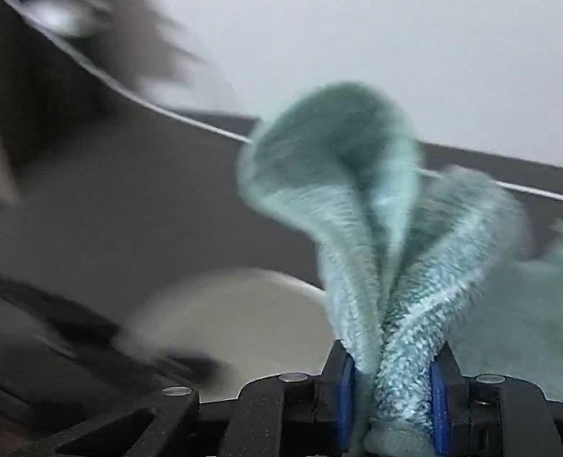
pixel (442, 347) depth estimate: 11.1 cm
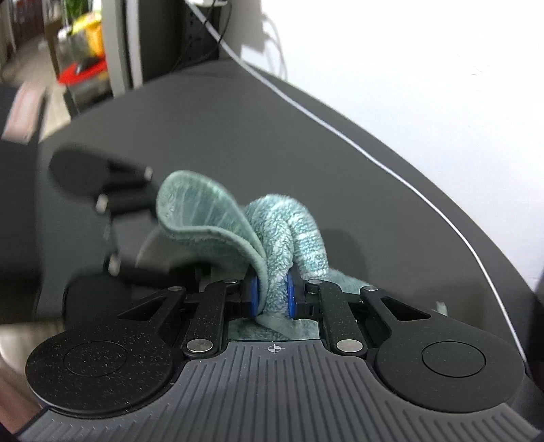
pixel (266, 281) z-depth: 11.0 cm
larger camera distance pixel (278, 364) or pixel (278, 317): Pixel (278, 317)
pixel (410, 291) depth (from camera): 22.3 cm
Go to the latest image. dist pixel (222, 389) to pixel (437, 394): 4.8 cm
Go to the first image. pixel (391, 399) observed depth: 10.6 cm
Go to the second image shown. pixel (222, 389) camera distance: 4.5 cm
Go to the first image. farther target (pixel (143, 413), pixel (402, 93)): Pixel (402, 93)
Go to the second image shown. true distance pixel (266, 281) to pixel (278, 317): 1.7 cm
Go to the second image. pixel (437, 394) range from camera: 3.8 cm
